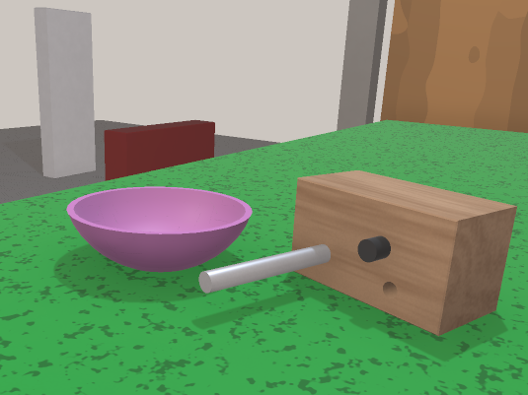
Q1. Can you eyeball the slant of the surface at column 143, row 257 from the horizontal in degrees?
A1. 51°

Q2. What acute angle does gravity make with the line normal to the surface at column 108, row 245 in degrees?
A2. 57°

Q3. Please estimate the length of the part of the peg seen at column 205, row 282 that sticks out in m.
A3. 0.061 meters

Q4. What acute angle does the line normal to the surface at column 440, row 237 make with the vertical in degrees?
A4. 90°

